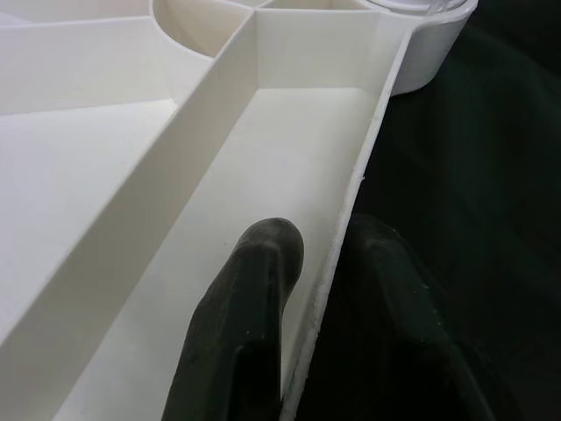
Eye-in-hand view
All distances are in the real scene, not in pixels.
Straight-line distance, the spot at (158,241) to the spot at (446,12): 15.6 centimetres.
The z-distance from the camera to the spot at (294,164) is 16.1 centimetres.
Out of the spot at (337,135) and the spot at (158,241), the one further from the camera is the spot at (337,135).
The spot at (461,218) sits 13.9 centimetres from the camera.
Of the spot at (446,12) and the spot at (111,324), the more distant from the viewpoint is the spot at (446,12).
